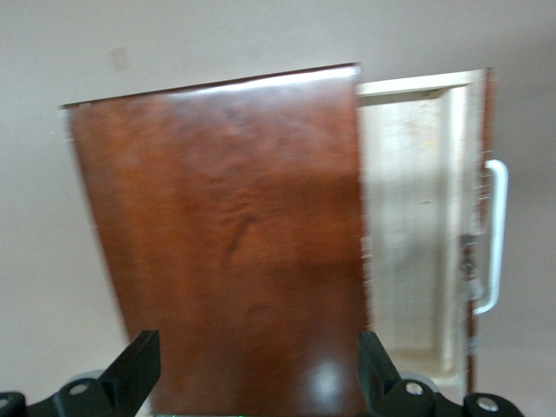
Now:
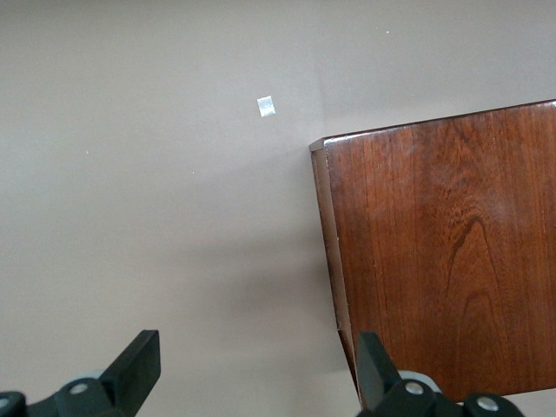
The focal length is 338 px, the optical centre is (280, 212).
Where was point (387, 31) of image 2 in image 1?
out of view
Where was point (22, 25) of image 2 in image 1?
out of view
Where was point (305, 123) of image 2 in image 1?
[163, 82]
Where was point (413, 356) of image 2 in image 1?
[191, 364]
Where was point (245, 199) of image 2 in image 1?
hidden
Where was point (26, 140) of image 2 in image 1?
out of view
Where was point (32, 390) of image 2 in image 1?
out of view
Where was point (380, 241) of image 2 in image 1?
[140, 234]
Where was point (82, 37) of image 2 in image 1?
out of view
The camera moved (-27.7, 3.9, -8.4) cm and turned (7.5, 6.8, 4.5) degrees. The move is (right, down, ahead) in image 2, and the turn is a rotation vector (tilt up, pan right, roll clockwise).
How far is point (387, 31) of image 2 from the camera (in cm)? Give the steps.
Same point in image 1: out of view, so can't triangulate
Depth ≈ 53.6 cm
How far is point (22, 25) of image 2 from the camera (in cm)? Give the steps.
Same point in image 1: out of view, so can't triangulate
Depth ≈ 53.4 cm
